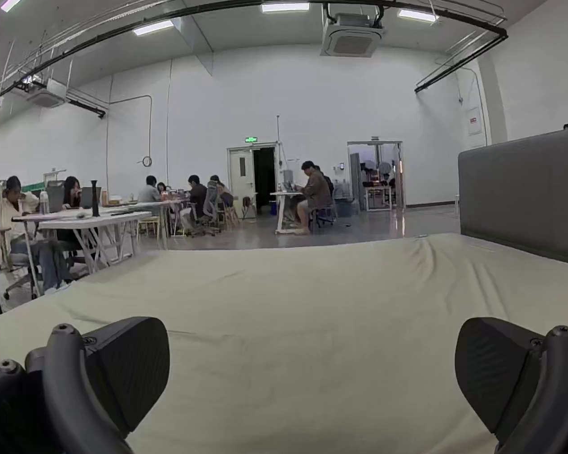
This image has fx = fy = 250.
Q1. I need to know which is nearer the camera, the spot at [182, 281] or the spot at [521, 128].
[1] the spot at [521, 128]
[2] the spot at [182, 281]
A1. [2] the spot at [182, 281]

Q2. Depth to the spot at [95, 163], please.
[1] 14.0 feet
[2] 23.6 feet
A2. [2] 23.6 feet

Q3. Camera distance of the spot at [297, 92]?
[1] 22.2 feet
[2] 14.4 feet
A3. [1] 22.2 feet

